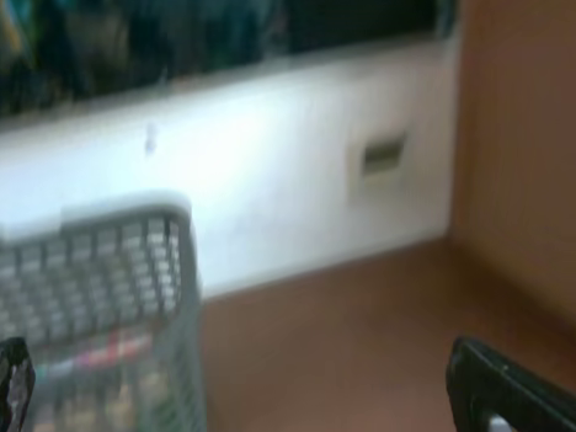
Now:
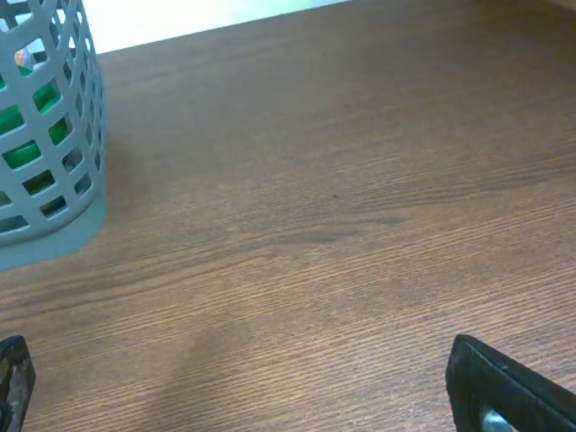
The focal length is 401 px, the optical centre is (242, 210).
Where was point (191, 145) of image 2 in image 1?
[253, 401]
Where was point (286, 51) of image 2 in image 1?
[312, 308]
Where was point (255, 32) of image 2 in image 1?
[290, 287]
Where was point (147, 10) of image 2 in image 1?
[215, 274]
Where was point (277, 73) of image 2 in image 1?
[307, 332]
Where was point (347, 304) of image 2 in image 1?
out of view
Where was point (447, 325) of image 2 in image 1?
out of view
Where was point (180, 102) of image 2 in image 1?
[242, 357]
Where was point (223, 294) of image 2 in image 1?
out of view
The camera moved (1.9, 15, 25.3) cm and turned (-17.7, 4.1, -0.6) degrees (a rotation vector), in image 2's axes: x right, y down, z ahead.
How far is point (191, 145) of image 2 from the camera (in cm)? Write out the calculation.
Same point in image 1: (253, 401)
Lens distortion: small
Corrected for the turn = (253, 401) rotated by (17.7, -4.1, 0.6) degrees = (223, 265)
Parallax in y = 265 - 145 = 120 px
Pixels from centre = 265 - 210 = 55 px
Depth = (focal length * move down - pixels from centre * move ahead) / parallax = (401 * 15 - 55 * 25.3) / 120 = (6015 - 1391.5) / 120 = 4623.5 / 120 = 38.5 cm
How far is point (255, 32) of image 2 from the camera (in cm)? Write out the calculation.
Same point in image 1: (290, 287)
Lens distortion: small
Corrected for the turn = (290, 287) rotated by (17.7, -4.1, 0.6) degrees = (260, 162)
Parallax in y = 162 - 32 = 130 px
Pixels from centre = 162 - 210 = -48 px
Depth = (focal length * move down - pixels from centre * move ahead) / parallax = (401 * 15 - (-48) * 25.3) / 130 = (6015 - (-1214.4)) / 130 = 7229.4 / 130 = 55.6 cm
